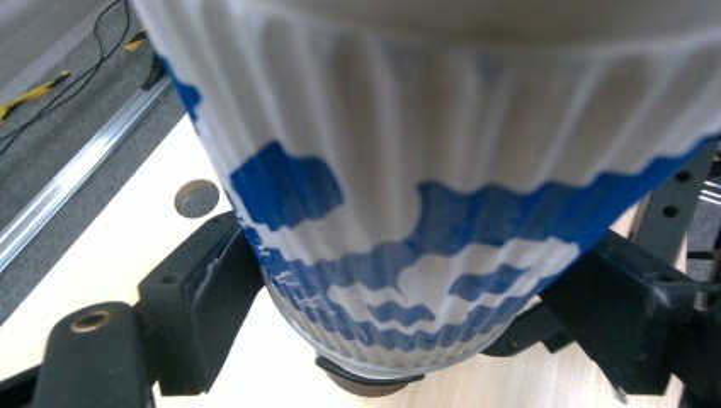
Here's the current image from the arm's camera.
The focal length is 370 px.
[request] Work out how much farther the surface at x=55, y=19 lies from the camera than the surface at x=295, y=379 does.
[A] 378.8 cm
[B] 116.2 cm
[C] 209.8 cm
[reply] B
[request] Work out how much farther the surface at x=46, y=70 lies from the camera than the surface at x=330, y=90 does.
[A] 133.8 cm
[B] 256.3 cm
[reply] A
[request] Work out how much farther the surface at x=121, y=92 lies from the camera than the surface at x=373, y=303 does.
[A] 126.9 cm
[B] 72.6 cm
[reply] A
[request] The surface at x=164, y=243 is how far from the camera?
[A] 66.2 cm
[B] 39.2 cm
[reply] B
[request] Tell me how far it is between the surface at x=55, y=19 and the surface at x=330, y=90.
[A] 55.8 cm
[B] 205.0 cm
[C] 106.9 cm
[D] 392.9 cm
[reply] B
